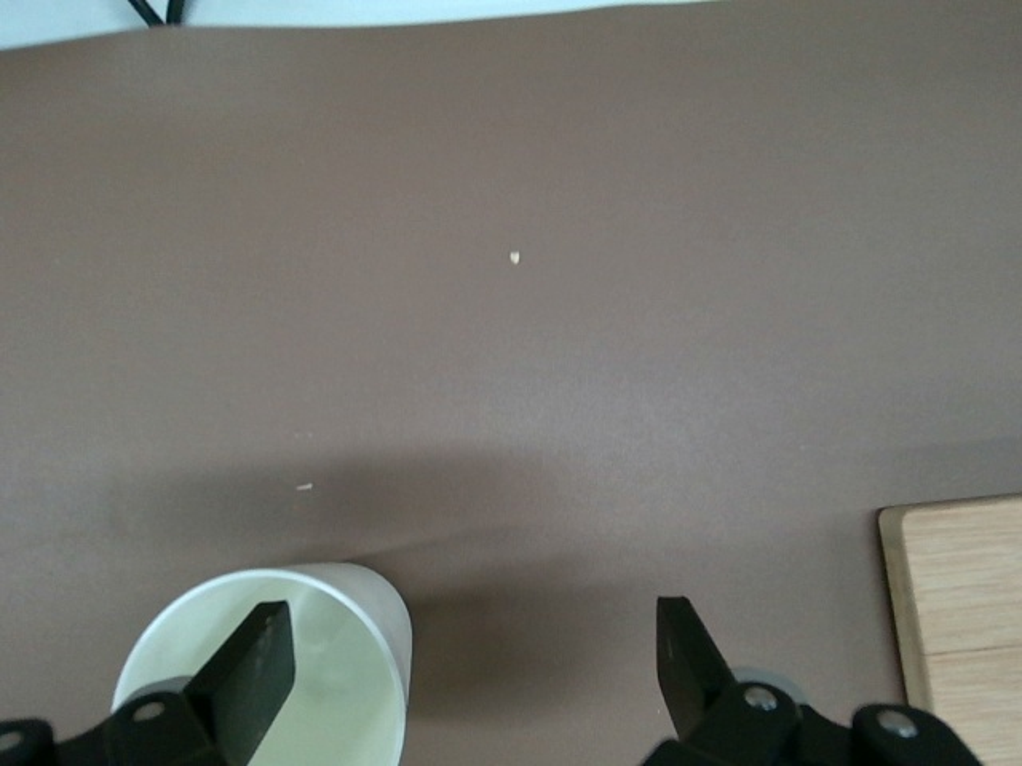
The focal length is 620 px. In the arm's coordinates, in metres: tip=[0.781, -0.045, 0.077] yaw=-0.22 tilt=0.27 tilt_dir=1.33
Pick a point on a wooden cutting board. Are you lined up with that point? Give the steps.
Wooden cutting board: at (952, 554)
Spot straight below the gripper: (484, 567)
Gap right in the image ≈ 0.177 m
Gap up in the image ≈ 0.004 m
Image right, in the arm's axes = (cos(yaw), sin(yaw)) = (cos(-0.22), sin(-0.22)) = (0.976, -0.218)
Image up, in the arm's axes = (-sin(yaw), cos(yaw)) = (0.218, 0.976)
Move = gap right * image right + gap up * image up = 0.177 * (0.976, -0.218) + 0.004 * (0.218, 0.976) = (0.174, -0.035) m
New position = tip + move = (0.781, -0.045) + (0.174, -0.035) = (0.955, -0.080) m
Distance to move = sqrt(0.174^2 + (-0.035)^2) = 0.177 m
Lined up (within 0.02 m)? 0.177 >= 0.02, so no
